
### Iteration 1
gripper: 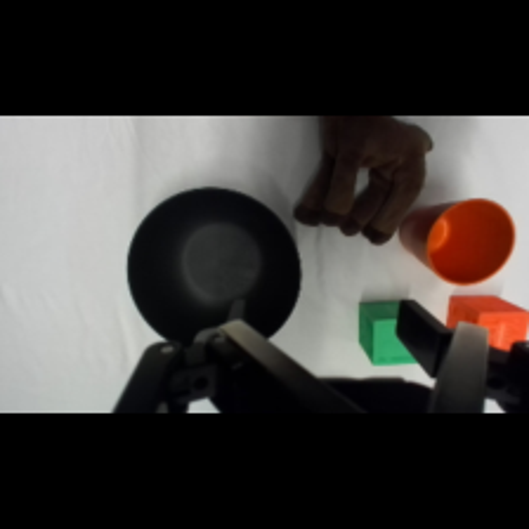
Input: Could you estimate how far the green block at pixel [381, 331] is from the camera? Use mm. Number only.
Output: 314

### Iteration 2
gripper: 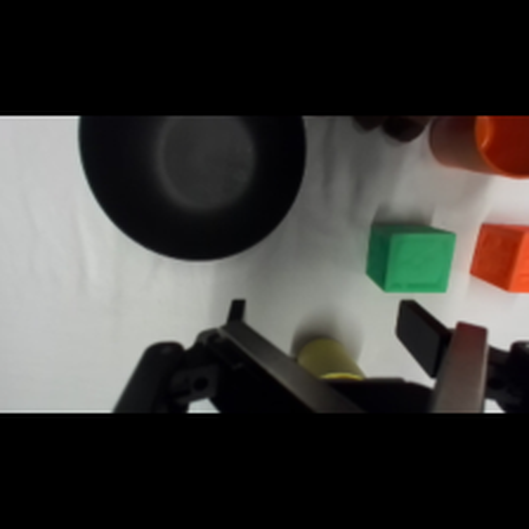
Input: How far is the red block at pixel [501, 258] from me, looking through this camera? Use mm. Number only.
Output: 266

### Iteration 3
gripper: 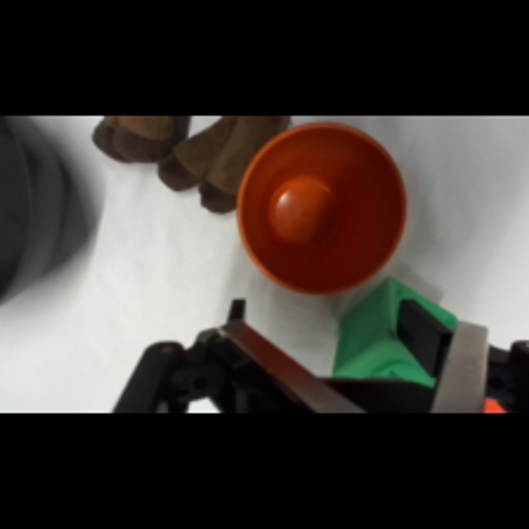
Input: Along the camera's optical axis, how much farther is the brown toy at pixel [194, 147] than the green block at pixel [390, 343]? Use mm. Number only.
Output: 27
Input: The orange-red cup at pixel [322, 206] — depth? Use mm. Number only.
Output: 194
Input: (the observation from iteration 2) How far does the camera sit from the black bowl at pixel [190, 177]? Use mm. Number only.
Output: 286
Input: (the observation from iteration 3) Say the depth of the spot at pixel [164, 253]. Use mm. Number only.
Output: 219
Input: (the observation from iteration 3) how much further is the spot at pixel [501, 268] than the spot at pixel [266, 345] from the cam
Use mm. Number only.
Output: 120
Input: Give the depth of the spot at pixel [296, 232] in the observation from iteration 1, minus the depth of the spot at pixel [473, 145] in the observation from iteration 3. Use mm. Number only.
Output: 142
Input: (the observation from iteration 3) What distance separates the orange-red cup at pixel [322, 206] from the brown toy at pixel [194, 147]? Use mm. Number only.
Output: 91
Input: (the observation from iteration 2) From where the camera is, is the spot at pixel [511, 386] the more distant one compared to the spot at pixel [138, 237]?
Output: no
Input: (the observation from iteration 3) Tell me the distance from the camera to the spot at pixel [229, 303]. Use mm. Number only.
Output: 224
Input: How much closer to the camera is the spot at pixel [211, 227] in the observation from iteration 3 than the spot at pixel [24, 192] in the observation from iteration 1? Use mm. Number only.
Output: 118
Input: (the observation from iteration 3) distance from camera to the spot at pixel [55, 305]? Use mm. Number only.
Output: 230
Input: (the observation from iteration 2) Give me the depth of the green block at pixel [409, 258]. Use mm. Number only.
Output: 253
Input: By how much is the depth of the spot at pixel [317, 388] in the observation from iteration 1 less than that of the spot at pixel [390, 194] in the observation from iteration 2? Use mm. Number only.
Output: 215
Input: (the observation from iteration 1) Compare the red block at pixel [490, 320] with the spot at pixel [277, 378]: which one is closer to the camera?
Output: spot at pixel [277, 378]
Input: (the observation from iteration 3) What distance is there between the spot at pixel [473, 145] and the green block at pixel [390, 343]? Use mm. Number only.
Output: 155
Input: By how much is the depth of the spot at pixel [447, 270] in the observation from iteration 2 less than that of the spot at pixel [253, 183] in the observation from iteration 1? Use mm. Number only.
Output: 72
